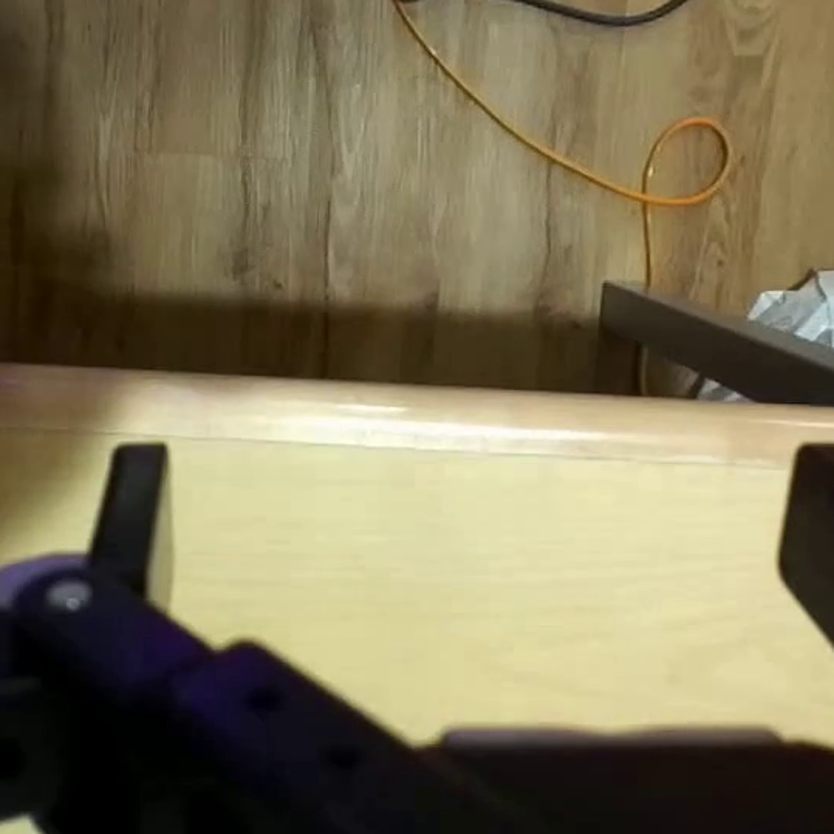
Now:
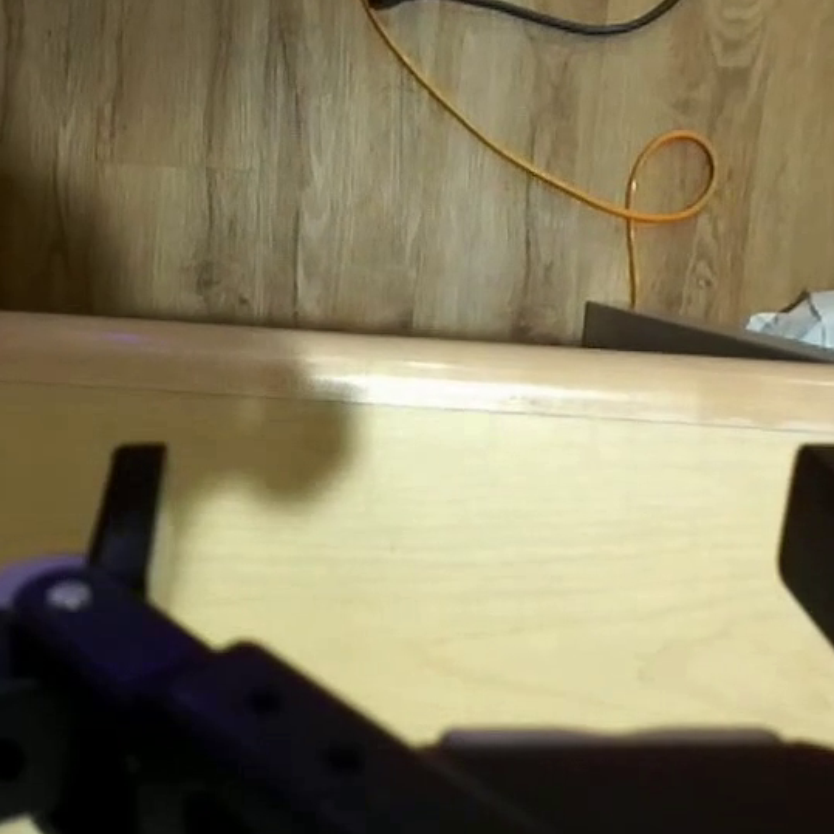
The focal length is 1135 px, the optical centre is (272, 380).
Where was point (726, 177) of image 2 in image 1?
[739, 161]
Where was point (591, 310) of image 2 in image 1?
[608, 291]
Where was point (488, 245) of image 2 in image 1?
[510, 228]
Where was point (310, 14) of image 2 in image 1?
[340, 8]
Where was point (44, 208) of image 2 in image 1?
[86, 197]
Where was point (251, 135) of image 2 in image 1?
[283, 125]
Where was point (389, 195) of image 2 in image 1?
[416, 182]
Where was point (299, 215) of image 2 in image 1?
[330, 202]
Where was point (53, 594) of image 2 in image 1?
on the gripper
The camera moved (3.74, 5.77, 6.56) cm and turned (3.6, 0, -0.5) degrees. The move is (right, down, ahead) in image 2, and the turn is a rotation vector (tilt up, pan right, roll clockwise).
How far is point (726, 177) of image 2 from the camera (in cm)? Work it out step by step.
Same point in image 1: (739, 161)
Lens distortion: small
Without the rotation = (739, 161) rotated by (-3.6, 0, 0.5) degrees = (736, 238)
Shift in y = 238 − 177 = 61 px
Pixels from centre = 238 − 380 = -142 px
Depth = (focal length × move down − pixels from centre × move ahead) / shift = (1135 × 5.77 − (-142) × 6.56) / 61 = (6548.95 − (-931.52)) / 61 = 7480.47 / 61 = 122.6 cm
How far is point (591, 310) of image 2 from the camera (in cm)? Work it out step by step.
Same point in image 1: (608, 291)
Lens distortion: small
Without the rotation = (608, 291) rotated by (-3.6, 0, 0.5) degrees = (607, 365)
Shift in y = 365 − 310 = 55 px
Pixels from centre = 365 − 380 = -15 px
Depth = (focal length × move down − pixels from centre × move ahead) / shift = (1135 × 5.77 − (-15) × 6.56) / 55 = (6548.95 − (-98.4)) / 55 = 6647.35 / 55 = 120.9 cm
